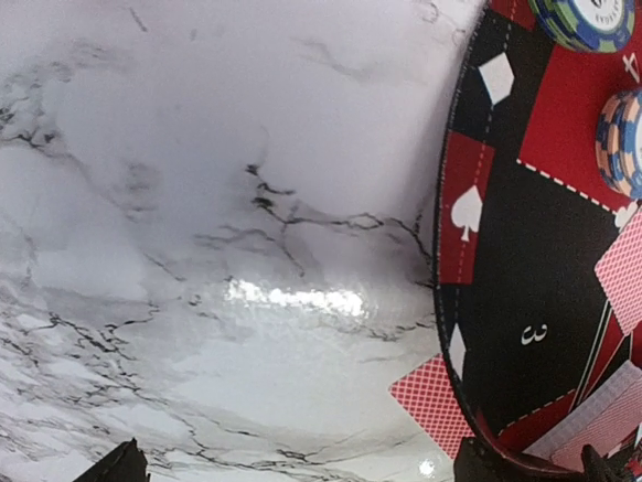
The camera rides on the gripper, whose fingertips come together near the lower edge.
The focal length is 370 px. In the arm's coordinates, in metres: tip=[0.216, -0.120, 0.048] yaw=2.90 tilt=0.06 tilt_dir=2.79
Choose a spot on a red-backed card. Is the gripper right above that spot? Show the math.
Red-backed card: at (425, 394)
Spot straight below the gripper: (292, 368)
Error right in the image ≈ 0.054 m
Error up in the image ≈ -0.020 m
Image right, in the arm's axes = (cos(yaw), sin(yaw)) = (cos(2.90), sin(2.90)) = (-0.971, 0.239)
Image up, in the arm's axes = (-sin(yaw), cos(yaw)) = (-0.239, -0.971)
Move = error right × image right + error up × image up = 0.054 × (-0.971, 0.239) + (-0.020) × (-0.239, -0.971) = (-0.048, 0.032) m
Goal = tip + move = (0.216, -0.120) + (-0.048, 0.032) = (0.168, -0.088) m
Distance to move = √((-0.048)² + 0.032²) = 0.058 m
Lined up (within 0.02 m)? 0.058 ≥ 0.02, so no
